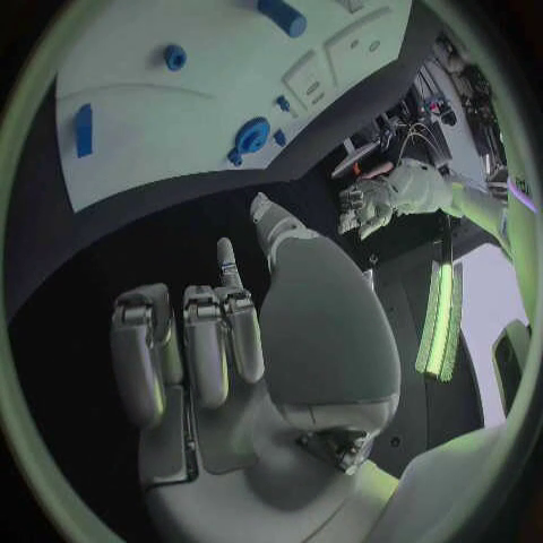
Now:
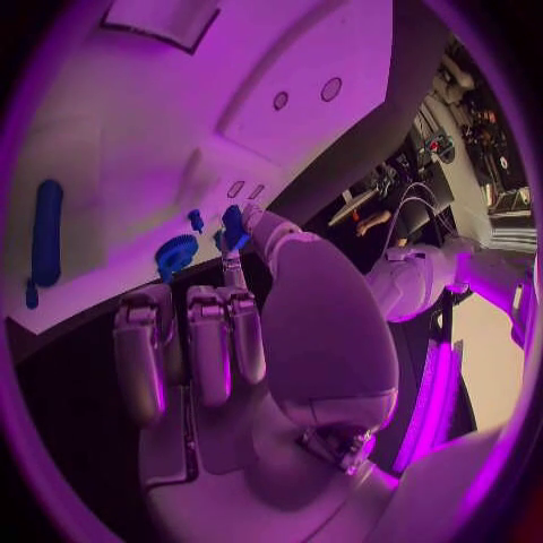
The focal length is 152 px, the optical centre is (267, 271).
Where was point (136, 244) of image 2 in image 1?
[239, 105]
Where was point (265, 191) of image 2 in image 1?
[319, 102]
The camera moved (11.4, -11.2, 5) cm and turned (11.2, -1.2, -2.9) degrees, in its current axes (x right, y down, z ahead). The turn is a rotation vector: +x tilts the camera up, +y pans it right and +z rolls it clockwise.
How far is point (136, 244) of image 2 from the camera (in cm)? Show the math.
In image 1: (239, 105)
Lens distortion: too large to triangulate
Depth by eye ≈ 12.5 cm
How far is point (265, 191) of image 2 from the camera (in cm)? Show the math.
In image 1: (319, 102)
Lens distortion: too large to triangulate
Depth by eye ≈ 19.7 cm
